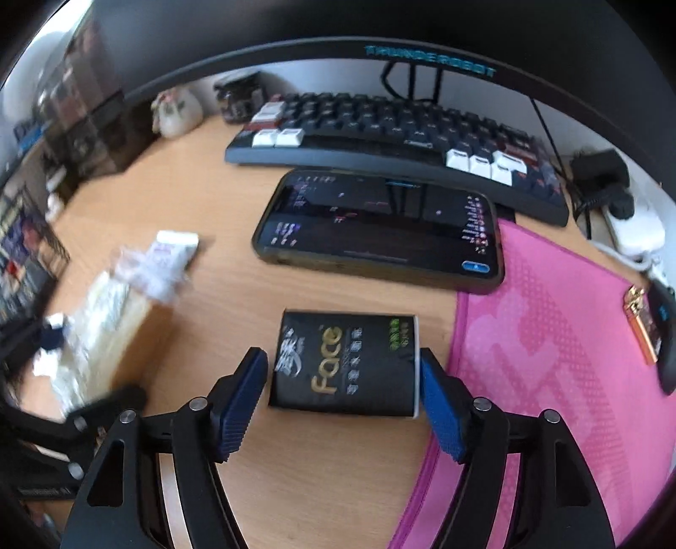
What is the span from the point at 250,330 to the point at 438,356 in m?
0.101

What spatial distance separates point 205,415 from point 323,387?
48 mm

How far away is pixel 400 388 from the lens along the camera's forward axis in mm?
97

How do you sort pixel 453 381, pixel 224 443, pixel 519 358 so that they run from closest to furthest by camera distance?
pixel 224 443 → pixel 453 381 → pixel 519 358

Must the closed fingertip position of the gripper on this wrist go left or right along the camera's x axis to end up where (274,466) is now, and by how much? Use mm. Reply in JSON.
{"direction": "left", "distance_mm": 31}

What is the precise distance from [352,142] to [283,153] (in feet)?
0.188

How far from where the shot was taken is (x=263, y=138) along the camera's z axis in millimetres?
198

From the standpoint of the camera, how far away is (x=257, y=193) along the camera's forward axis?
192mm

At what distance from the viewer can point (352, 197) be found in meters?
0.163

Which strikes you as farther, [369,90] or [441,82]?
[369,90]

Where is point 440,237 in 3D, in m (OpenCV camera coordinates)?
(0.060, -0.027, 0.142)

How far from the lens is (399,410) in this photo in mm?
93

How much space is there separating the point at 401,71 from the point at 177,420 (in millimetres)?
326

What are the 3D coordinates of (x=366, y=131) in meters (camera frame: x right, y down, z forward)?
(0.024, -0.124, 0.186)

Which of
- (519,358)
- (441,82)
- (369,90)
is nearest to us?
(519,358)

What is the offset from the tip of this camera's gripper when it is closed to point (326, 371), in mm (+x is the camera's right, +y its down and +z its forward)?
(-5, -1, -27)

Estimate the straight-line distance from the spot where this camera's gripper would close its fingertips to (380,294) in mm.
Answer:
40

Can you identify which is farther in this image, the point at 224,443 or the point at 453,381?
the point at 453,381

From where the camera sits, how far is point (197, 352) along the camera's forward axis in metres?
0.130

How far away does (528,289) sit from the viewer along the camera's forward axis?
0.434ft

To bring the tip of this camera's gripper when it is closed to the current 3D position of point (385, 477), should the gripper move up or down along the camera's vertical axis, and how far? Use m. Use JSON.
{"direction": "down", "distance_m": 0.053}

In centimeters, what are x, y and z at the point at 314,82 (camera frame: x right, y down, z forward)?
(-2.8, -25.2, 25.4)

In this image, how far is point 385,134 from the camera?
0.601 feet

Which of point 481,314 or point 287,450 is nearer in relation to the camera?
point 287,450

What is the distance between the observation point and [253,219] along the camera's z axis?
177 millimetres

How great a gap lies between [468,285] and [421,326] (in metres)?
0.036

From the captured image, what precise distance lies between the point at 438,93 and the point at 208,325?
288 mm
